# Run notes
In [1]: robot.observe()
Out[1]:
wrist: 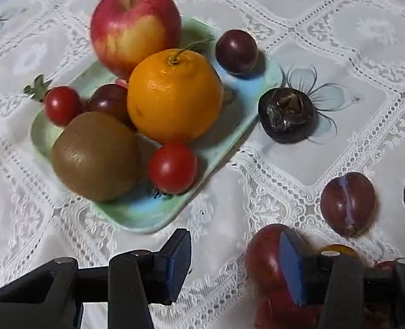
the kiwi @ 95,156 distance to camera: 21.8 cm
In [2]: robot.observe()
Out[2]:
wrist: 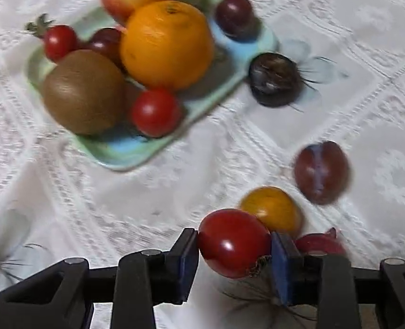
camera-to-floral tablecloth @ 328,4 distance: 31.8 cm
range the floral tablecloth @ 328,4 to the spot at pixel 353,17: 3.0 cm
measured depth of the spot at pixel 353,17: 31.0 cm
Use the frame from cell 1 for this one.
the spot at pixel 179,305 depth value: 20.2 cm
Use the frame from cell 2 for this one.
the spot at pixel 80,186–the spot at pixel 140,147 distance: 5.2 cm
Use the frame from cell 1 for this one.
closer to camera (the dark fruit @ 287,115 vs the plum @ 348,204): The plum
